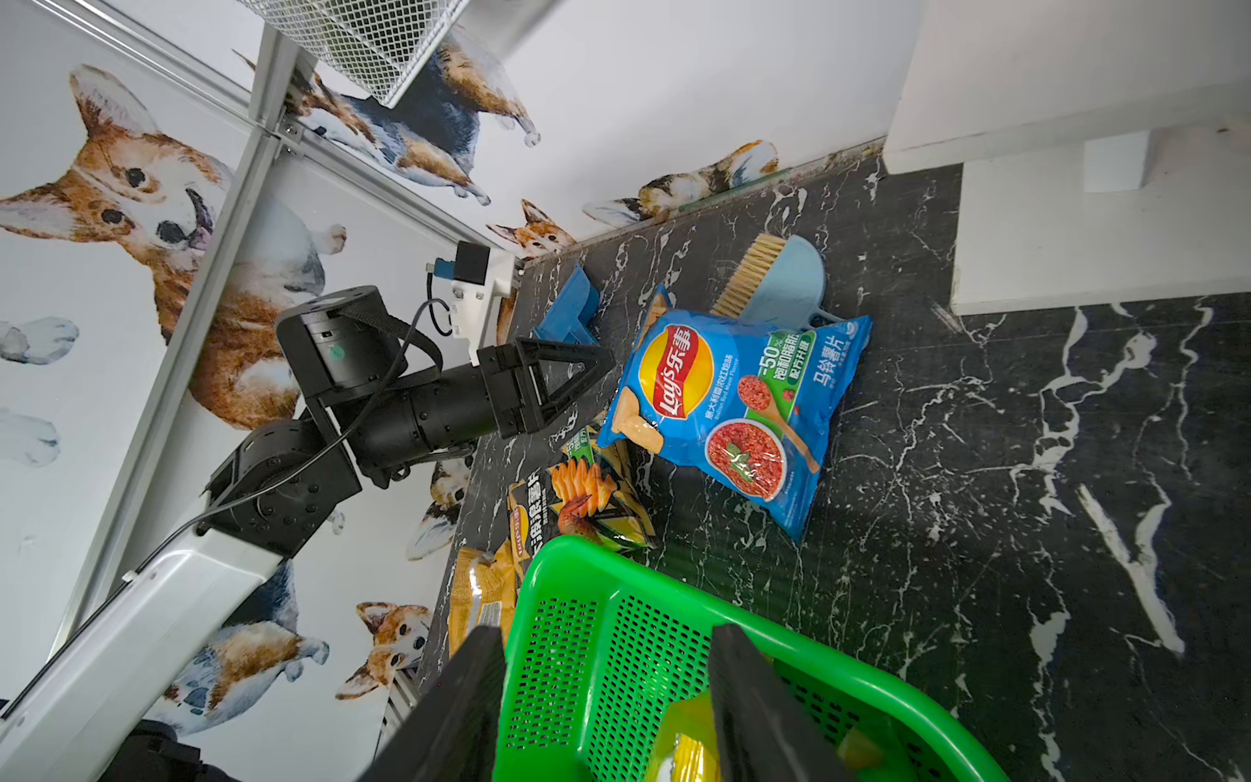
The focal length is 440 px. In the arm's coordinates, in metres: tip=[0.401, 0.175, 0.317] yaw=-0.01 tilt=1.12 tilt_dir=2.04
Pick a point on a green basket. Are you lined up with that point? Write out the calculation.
Green basket: pixel (846, 663)
Spot straight below the gripper: (924, 636)
Gap right in the picture ~ -0.020 m
Gap up in the picture ~ -0.011 m
Picture right, in the arm's axes = (cos(yaw), sin(yaw)) = (cos(-0.01), sin(-0.01)) = (1.000, -0.010)
Picture up, in the arm's axes = (-sin(yaw), cos(yaw)) = (0.010, 1.000)
Move = gap right * picture right + gap up * picture up = -0.020 * (1.000, -0.010) + (-0.011) * (0.010, 1.000) = (-0.020, -0.011) m
Target = tip + move = (0.401, 0.175) + (-0.020, -0.011) = (0.381, 0.164) m
Length of the move = sqrt((-0.020)**2 + (-0.011)**2) = 0.023 m
Lined up (within 0.02 m)? 0.023 >= 0.02, so no
